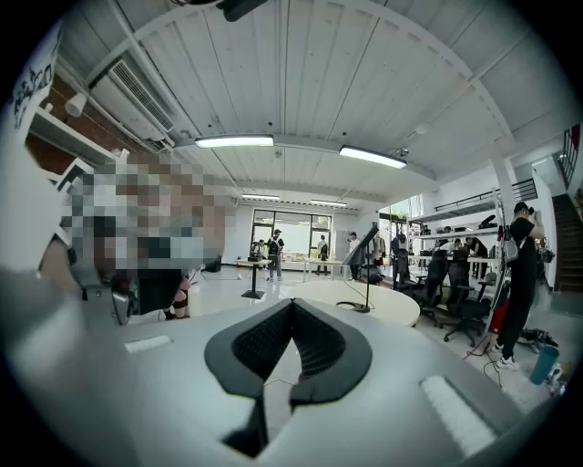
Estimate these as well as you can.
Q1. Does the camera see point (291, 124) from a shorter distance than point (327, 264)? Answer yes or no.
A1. yes

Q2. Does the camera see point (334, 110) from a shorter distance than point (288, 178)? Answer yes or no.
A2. yes

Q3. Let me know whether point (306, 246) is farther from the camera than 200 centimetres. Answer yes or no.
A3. yes

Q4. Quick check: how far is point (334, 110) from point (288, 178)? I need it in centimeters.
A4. 186 centimetres

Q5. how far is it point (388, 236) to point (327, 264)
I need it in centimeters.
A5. 320 centimetres

